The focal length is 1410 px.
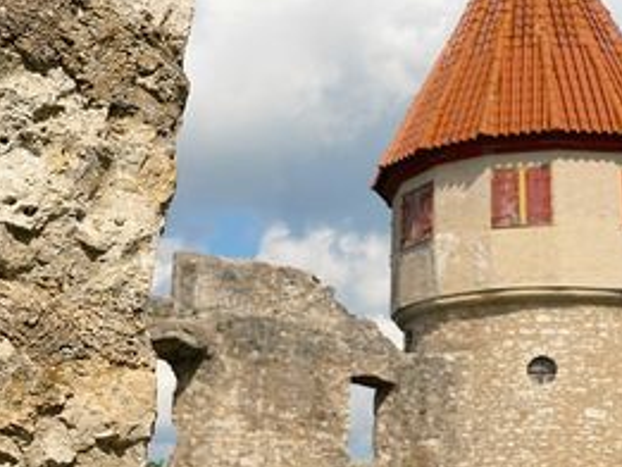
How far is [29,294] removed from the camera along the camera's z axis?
2.23 meters

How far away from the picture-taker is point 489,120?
78.1 ft

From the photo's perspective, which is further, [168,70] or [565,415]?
[565,415]

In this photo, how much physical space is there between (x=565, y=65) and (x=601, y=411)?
19.7 ft

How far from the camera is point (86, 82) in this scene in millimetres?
2348

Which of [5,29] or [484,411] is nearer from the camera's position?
[5,29]

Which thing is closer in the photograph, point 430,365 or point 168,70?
point 168,70

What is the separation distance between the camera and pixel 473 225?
23.9 metres

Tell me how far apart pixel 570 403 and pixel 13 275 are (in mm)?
21932

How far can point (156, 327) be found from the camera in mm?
21455

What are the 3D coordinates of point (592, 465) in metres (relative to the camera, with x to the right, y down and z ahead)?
(4.62, 3.82, 23.32)

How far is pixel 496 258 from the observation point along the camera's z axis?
77.4 feet

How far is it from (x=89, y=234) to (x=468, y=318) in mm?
22124

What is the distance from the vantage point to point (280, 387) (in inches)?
884

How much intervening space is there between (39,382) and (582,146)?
71.9 feet

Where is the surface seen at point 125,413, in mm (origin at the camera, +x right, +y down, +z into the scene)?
(-302, 292, 2282)

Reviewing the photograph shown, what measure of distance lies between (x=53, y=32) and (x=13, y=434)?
66cm

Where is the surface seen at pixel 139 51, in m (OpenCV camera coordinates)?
(-0.30, -0.31, 2.42)

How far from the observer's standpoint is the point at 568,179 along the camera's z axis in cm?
2349

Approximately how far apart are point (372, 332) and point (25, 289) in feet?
71.3

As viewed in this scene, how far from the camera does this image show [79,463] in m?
2.24
